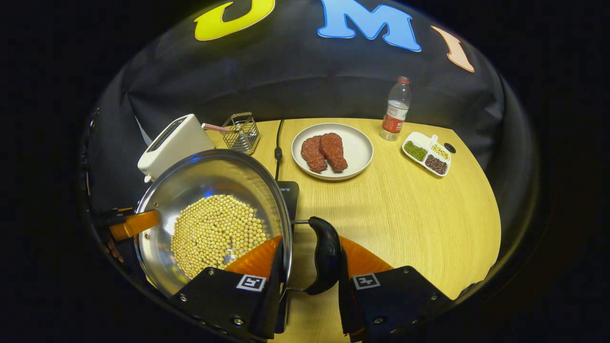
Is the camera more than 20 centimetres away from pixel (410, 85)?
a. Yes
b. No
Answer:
a
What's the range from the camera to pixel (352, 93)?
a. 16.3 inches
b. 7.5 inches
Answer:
a
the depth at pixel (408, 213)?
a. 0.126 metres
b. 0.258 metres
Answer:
b
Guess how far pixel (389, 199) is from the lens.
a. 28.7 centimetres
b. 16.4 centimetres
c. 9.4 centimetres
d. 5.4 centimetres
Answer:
a
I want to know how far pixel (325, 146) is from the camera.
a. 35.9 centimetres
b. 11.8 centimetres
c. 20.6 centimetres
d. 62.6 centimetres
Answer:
a
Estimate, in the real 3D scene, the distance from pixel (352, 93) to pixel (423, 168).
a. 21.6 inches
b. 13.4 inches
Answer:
b
